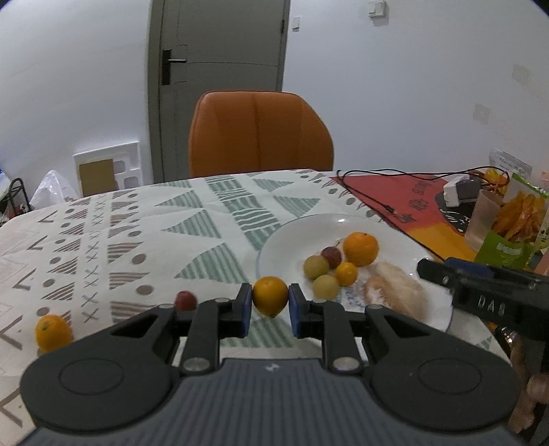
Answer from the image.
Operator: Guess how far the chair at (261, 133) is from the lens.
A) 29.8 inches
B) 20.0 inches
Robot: A)
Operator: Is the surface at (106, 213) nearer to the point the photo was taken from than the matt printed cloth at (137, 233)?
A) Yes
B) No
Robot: B)
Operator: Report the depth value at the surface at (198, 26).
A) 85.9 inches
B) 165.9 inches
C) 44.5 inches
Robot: C)
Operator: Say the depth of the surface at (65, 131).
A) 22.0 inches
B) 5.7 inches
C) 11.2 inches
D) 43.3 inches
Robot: D)
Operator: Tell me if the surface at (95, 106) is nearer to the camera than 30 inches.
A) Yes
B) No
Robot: B)
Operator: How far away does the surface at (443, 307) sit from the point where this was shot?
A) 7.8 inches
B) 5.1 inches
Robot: A)
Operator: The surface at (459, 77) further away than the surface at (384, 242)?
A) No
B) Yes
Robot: B)
